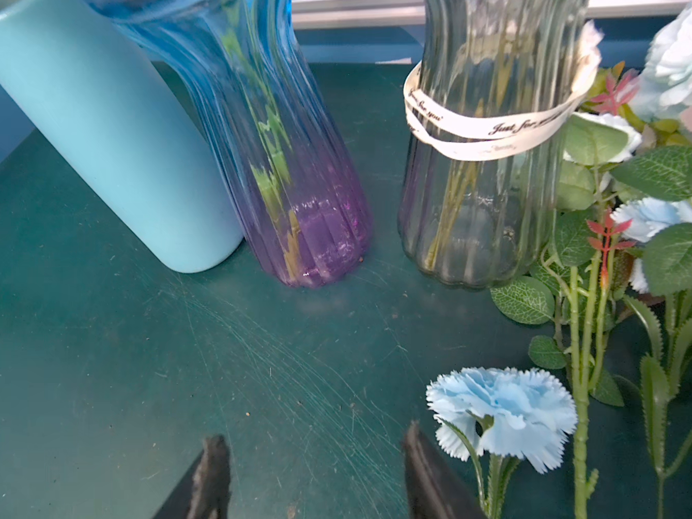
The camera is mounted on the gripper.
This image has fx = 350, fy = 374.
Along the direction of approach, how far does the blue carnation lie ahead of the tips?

About 6.5 cm.

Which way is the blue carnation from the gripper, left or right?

Right.

